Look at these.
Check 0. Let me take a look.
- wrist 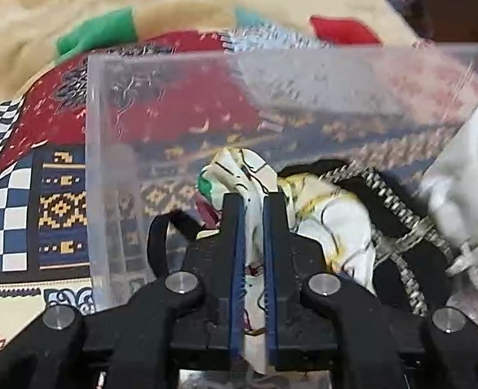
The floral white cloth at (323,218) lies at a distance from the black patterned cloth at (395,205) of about 7.6 centimetres.
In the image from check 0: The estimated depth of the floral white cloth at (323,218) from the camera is 13.6 centimetres.
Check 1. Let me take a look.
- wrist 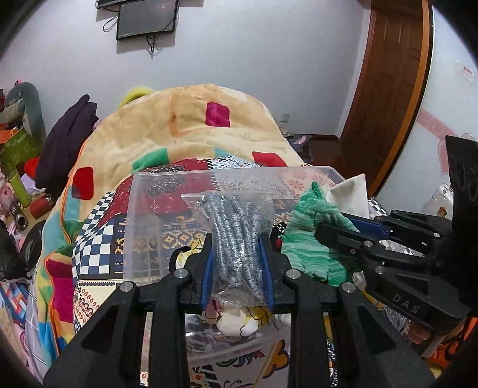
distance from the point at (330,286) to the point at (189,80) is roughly 143.6 centimetres
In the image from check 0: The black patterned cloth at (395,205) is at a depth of 19.3 centimetres.
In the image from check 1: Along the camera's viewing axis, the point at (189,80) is 113.8 centimetres out.
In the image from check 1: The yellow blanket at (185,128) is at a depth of 51.9 centimetres.
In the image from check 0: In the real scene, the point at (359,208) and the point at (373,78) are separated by 12.5 centimetres, point to point.
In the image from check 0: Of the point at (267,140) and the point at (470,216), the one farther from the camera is the point at (267,140).
